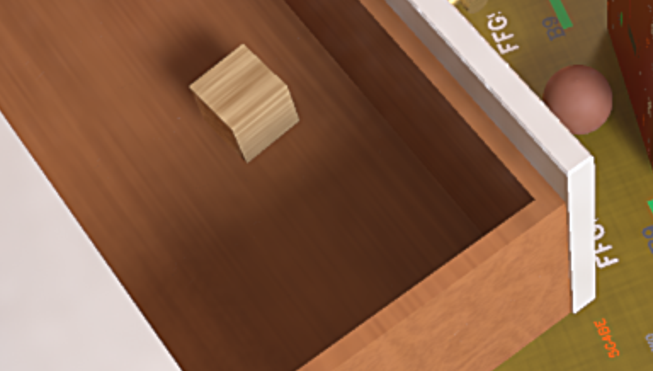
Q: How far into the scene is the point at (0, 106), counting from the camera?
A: approx. 0.751 m
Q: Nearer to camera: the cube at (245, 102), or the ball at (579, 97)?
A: the cube
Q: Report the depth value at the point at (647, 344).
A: approx. 0.805 m
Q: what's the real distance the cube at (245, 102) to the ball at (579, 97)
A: approx. 0.228 m
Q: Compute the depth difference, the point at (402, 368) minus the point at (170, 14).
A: approx. -0.172 m
